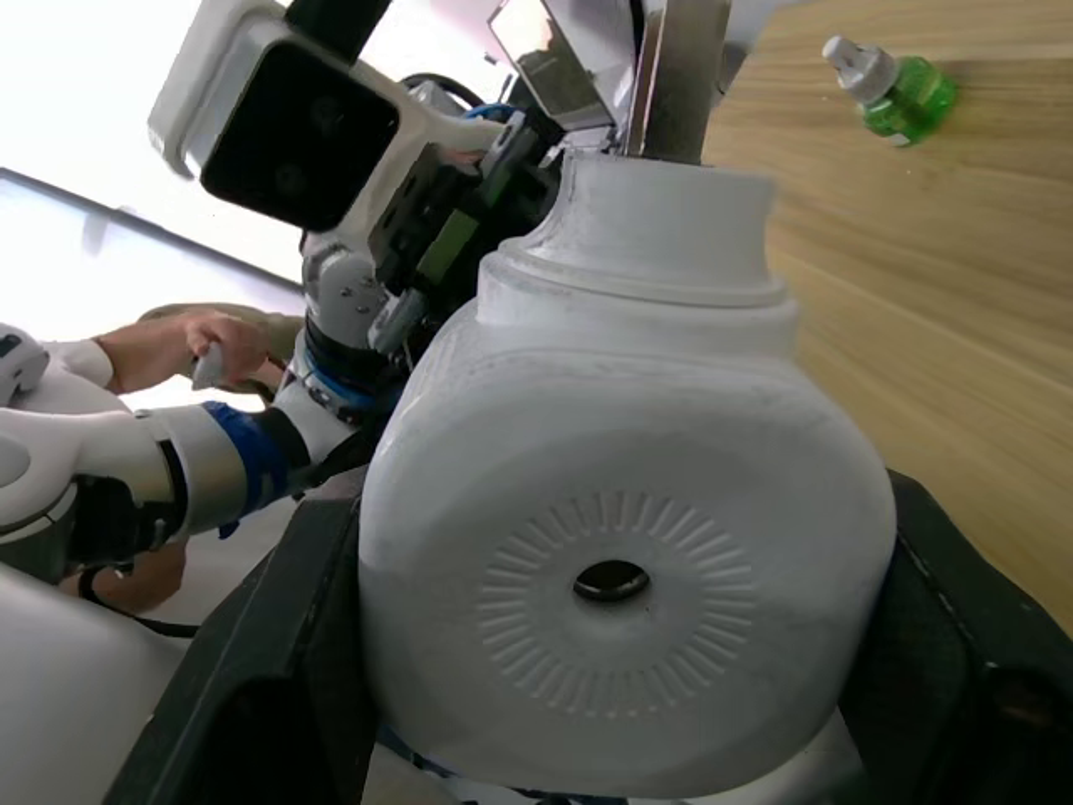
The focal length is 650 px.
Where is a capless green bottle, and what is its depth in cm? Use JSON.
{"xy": [902, 96], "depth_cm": 37.5}
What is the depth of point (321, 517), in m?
0.08
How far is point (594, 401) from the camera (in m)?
0.06
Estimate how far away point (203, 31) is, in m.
0.16
